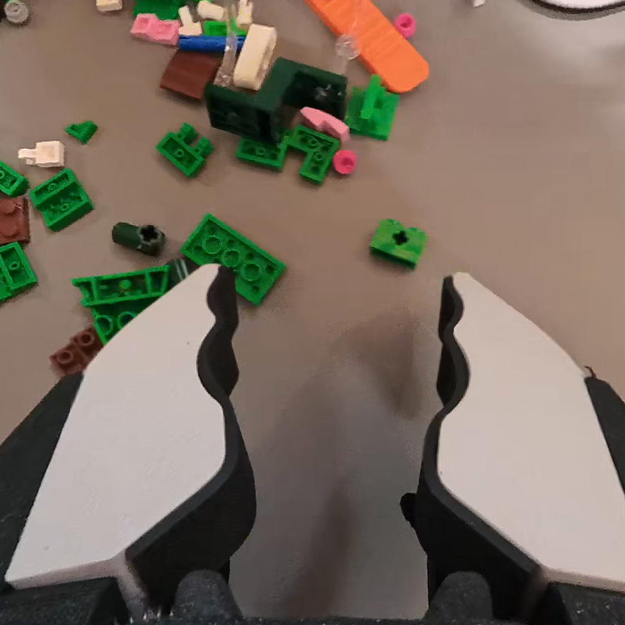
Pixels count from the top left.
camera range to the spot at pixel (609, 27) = 17.0 centimeters
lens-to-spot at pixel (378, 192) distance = 16.9 centimeters
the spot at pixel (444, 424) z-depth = 7.9 centimeters
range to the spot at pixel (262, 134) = 16.7 centimeters
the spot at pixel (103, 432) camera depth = 8.1 centimeters
